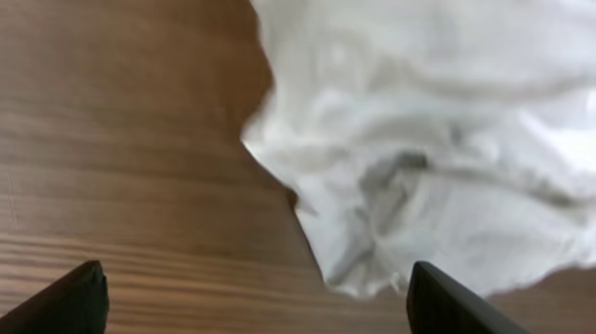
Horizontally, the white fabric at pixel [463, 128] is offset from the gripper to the right.
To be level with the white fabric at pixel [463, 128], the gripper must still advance 5 in.
